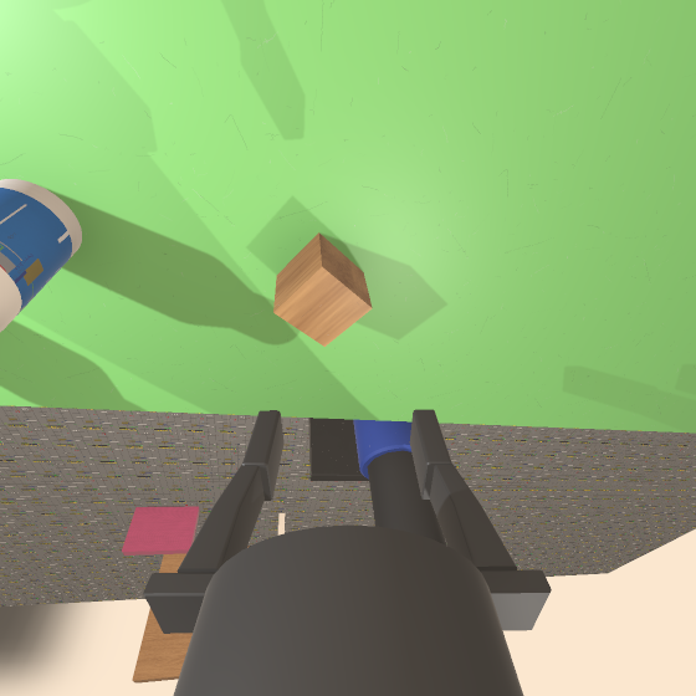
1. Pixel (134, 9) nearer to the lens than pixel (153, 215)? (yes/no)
yes
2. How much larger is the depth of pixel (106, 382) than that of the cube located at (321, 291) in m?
0.102 m
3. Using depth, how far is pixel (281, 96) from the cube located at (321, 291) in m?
0.112 m
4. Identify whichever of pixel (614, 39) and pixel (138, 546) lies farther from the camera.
pixel (138, 546)
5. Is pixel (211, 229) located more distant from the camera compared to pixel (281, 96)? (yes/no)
yes
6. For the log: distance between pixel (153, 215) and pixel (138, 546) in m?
2.639 m
